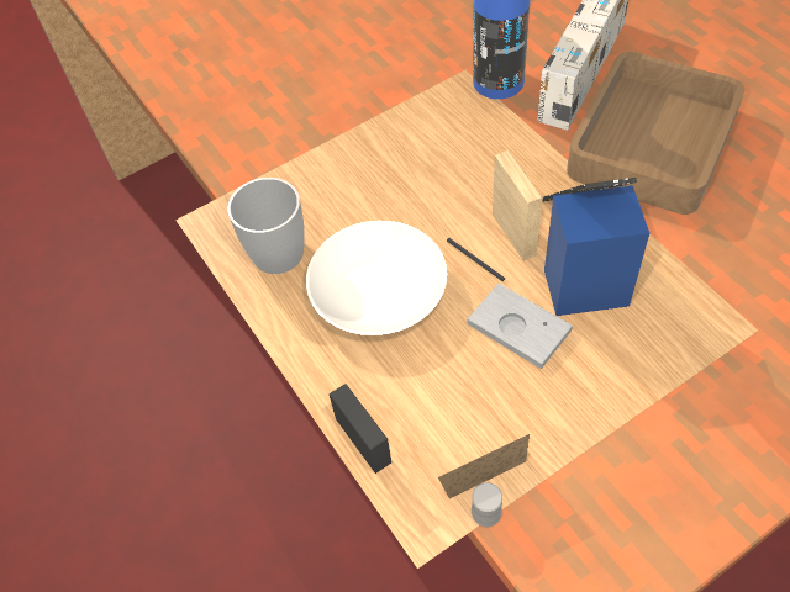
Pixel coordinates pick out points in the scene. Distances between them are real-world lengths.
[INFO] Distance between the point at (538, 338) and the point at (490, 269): 10.1 centimetres
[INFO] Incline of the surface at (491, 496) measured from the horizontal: 0 deg
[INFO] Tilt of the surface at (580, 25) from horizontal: 0 deg
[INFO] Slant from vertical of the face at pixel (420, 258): 52 deg
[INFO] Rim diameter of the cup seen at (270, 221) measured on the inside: 6.9 centimetres
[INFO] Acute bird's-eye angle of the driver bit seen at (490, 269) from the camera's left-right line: 45 deg
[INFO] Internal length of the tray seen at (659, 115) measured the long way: 17.0 centimetres
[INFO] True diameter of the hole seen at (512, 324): 2.8 centimetres
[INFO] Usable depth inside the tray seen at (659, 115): 3.4 centimetres
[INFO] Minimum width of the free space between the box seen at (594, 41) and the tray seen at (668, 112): 2.0 centimetres
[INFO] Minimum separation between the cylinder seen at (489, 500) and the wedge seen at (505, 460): 1.4 centimetres
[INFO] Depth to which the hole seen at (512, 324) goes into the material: 0.6 centimetres
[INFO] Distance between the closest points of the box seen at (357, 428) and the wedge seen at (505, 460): 4.5 centimetres
